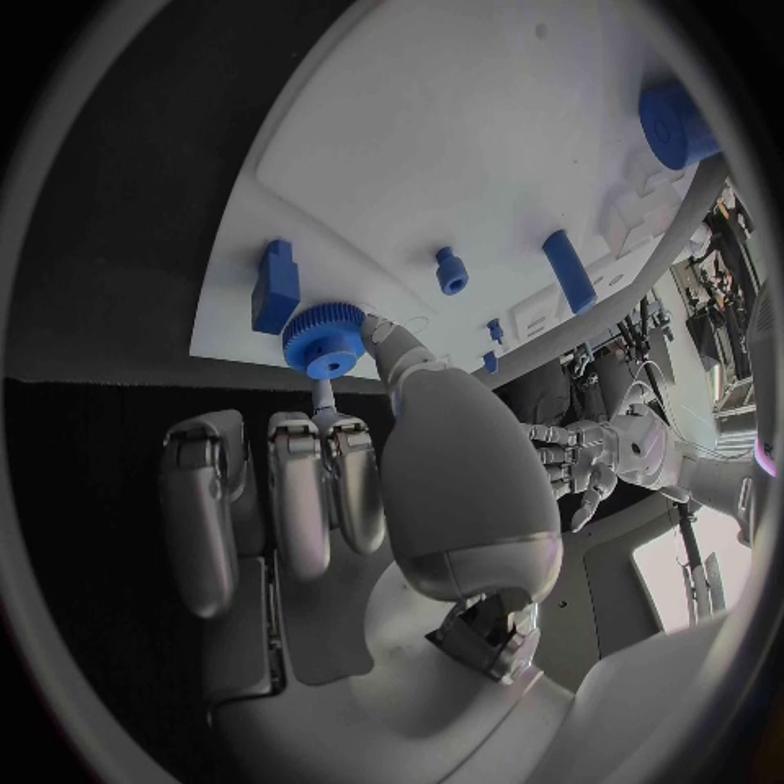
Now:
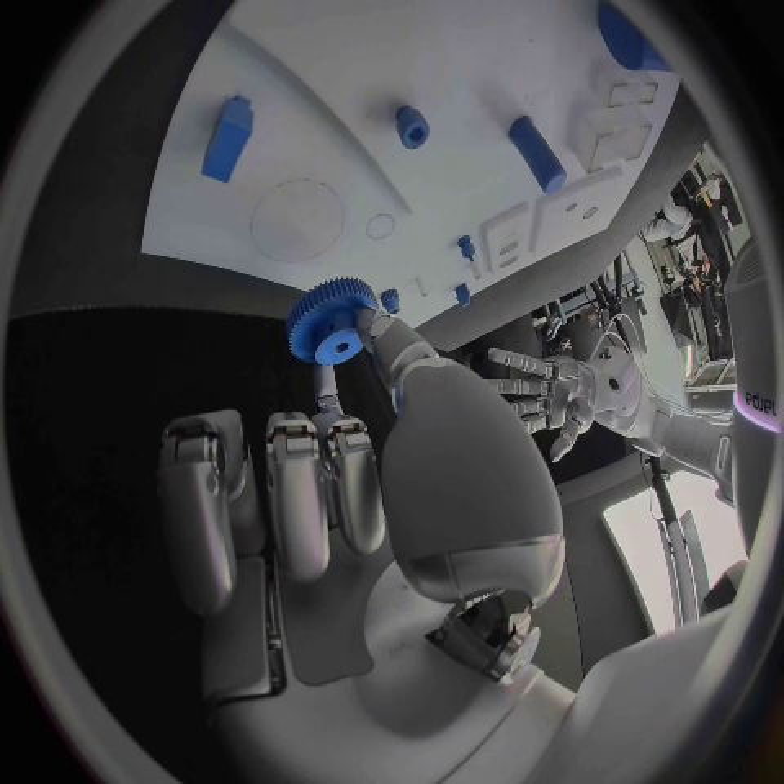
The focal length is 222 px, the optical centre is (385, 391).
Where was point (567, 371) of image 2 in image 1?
[591, 438]
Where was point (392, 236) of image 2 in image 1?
[425, 330]
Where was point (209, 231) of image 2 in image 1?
[253, 339]
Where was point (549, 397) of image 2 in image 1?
[573, 463]
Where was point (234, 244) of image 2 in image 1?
[277, 347]
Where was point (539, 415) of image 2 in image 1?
[564, 481]
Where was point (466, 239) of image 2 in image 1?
[495, 322]
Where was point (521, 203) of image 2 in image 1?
[549, 286]
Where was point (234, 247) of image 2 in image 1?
[277, 350]
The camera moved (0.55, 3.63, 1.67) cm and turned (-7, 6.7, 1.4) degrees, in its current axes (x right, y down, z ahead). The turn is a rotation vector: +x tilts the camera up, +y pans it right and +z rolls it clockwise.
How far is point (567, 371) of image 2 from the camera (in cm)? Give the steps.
Match in image 1: (591, 438)
Lens distortion: too large to triangulate
Depth by eye ≈ 26.7 cm
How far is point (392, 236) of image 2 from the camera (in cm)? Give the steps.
Match in image 1: (425, 330)
Lens distortion: too large to triangulate
Depth by eye ≈ 16.1 cm
